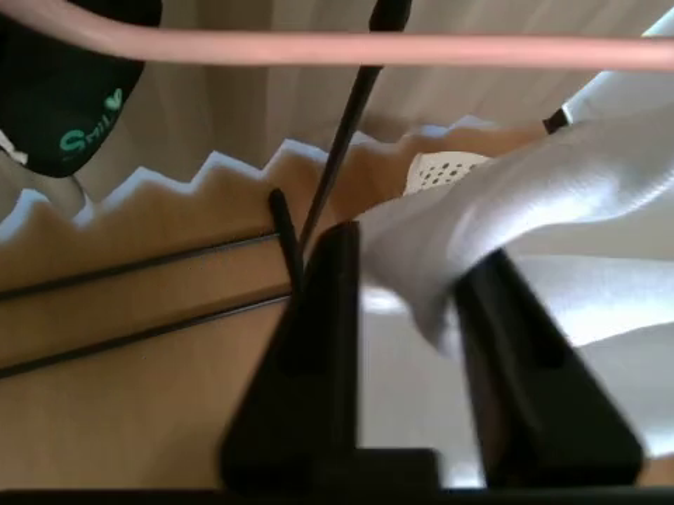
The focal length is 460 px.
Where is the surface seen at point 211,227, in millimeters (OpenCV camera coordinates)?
(-308, -60, 1151)

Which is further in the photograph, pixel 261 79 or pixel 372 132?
pixel 372 132

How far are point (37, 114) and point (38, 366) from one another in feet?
2.52

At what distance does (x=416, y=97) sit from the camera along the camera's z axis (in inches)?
45.04

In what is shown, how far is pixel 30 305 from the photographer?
3.323 ft

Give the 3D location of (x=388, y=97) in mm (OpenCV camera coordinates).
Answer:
(129, -379, 1106)

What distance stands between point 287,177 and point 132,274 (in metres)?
0.46

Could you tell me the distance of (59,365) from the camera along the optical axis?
983mm

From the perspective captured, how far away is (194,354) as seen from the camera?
1044 millimetres

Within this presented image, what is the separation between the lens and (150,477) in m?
0.94

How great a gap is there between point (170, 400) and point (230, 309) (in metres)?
0.23

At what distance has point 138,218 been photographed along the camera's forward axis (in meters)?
1.13

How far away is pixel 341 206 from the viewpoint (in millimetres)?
1261

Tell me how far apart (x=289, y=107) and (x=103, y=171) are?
0.43 metres

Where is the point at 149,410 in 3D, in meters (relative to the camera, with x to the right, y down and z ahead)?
(-0.394, 0.336, 0.984)

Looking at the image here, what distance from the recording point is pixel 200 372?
3.382 ft

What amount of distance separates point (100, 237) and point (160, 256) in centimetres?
14.1

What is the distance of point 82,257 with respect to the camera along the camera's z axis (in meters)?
1.07

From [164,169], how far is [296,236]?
1.162 ft
